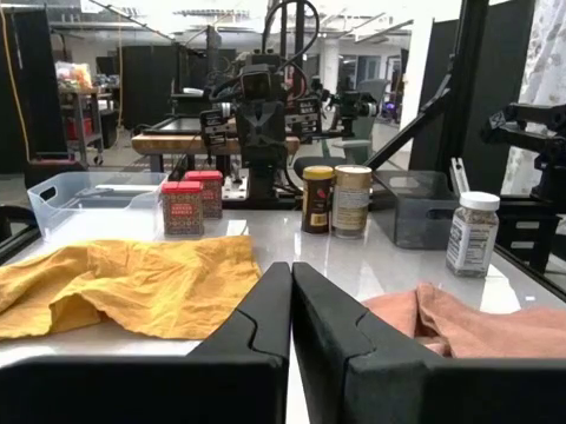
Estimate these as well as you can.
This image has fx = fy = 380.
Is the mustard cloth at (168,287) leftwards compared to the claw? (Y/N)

Y

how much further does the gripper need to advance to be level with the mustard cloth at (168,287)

0.302m in the pointing direction.

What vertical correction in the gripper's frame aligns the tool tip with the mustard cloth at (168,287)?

Move 0.181m down.

